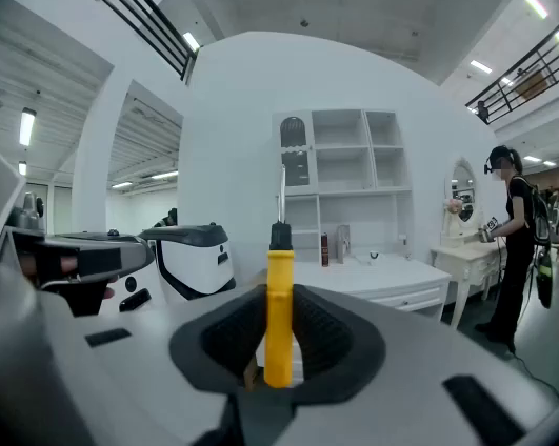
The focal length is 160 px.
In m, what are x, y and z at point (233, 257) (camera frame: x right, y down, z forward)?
(-0.436, 0.327, 1.468)

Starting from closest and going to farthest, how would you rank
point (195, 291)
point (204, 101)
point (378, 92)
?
point (195, 291) → point (378, 92) → point (204, 101)

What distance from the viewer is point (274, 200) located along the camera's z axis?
1366 mm

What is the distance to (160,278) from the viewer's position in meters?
0.814

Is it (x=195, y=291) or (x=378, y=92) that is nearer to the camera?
(x=195, y=291)

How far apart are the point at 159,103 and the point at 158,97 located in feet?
0.339

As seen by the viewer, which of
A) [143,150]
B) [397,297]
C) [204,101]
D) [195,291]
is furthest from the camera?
[143,150]

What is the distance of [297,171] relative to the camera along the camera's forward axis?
105.8 cm

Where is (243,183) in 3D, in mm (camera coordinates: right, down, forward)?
(-331, -361, 1412)

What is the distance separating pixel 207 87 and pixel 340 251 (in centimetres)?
232.0

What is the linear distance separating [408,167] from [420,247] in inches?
28.61

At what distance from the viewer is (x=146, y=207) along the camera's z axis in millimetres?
4344

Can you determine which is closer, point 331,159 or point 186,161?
point 331,159

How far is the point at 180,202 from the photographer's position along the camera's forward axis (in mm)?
1557

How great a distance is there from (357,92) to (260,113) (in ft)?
3.293

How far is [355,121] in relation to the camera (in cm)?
111.8

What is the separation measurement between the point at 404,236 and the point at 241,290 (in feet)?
4.443

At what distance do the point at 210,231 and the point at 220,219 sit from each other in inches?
19.82

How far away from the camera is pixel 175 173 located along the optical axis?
353.2 centimetres

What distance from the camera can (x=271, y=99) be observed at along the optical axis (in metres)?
1.326

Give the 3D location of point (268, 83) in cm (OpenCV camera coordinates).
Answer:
(-11.3, -147.1, 132.0)

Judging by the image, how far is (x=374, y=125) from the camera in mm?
1097

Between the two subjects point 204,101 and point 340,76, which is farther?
point 204,101
